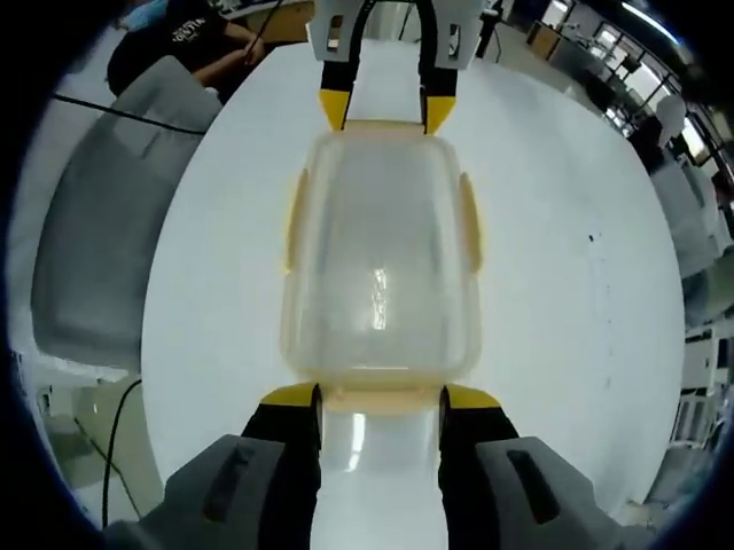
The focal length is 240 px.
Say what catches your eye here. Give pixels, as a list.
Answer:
- grey chair (103, 229)

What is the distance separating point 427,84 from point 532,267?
0.21 m

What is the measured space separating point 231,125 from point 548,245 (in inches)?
18.24

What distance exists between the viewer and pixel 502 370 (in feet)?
0.65

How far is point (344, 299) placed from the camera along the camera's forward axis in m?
0.17

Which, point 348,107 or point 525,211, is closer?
point 348,107

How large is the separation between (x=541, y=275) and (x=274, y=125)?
380 millimetres

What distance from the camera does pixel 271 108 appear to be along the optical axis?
0.27 m

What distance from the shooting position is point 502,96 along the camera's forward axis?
0.31m

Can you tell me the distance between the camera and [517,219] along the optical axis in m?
0.24

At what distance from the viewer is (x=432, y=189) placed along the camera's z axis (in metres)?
0.20

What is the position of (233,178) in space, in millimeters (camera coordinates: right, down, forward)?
(-170, -121, 235)

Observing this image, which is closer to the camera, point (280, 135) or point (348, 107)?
point (348, 107)

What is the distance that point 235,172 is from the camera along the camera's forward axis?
23.8 centimetres

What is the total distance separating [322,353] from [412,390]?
0.08 metres

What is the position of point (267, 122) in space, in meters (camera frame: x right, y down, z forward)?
(-0.150, -0.219, 0.261)

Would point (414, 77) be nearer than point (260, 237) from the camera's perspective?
No

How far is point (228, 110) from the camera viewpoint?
273 millimetres
